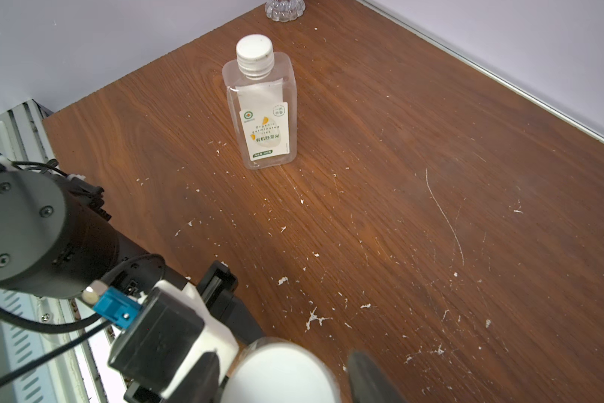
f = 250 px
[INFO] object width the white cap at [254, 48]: 3.9 centimetres
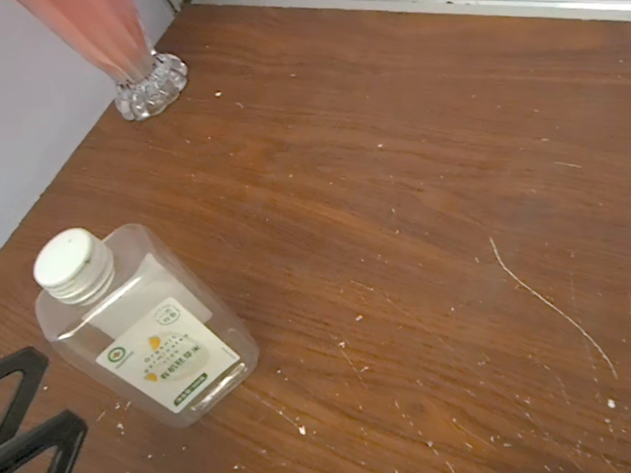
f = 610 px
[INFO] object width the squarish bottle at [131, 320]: 8.8 centimetres
